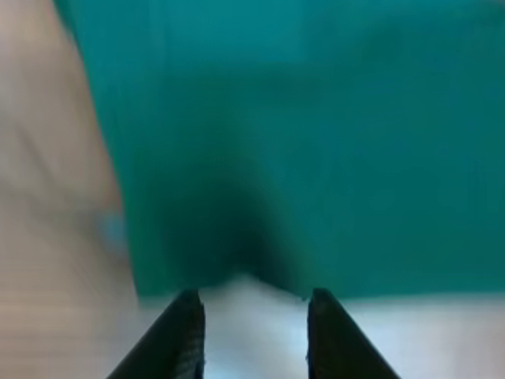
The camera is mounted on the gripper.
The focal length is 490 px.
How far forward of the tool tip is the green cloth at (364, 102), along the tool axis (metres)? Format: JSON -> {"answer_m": 0.240}
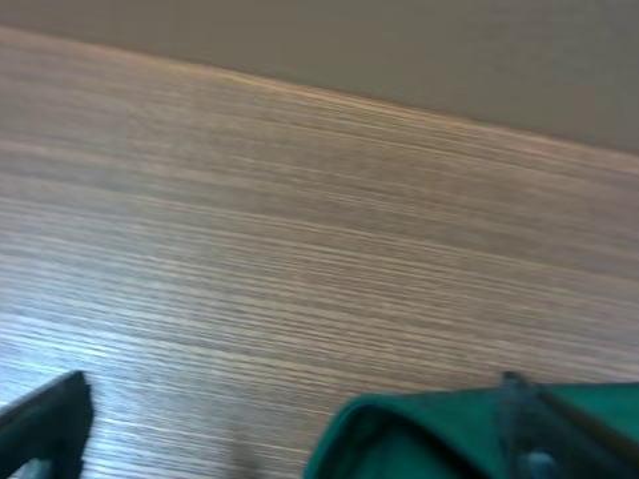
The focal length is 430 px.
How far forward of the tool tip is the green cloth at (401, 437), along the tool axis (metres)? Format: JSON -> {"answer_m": 0.050}
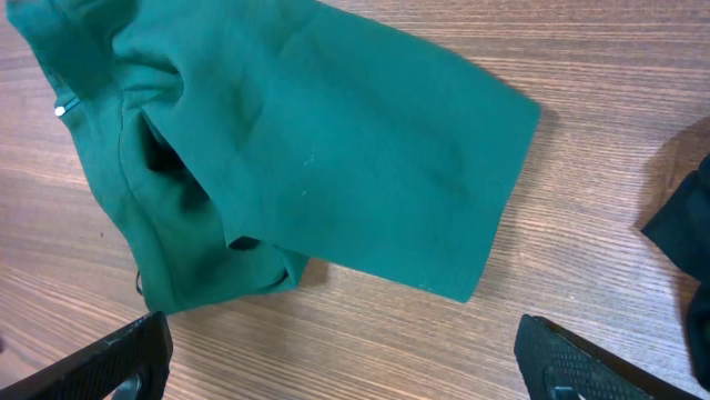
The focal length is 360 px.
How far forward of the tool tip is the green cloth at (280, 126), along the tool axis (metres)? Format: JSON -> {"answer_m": 0.197}
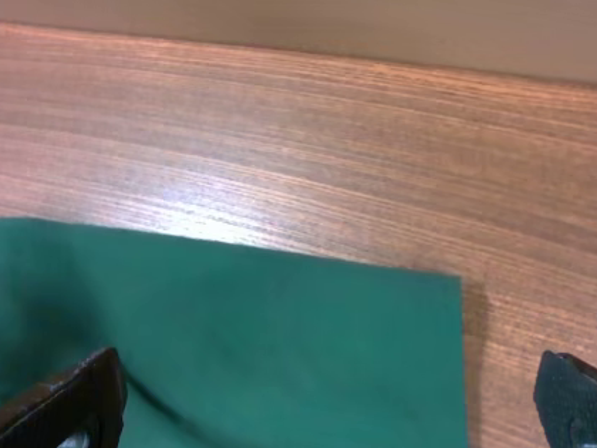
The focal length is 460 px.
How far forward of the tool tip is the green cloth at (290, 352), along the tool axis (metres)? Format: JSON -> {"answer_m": 0.146}
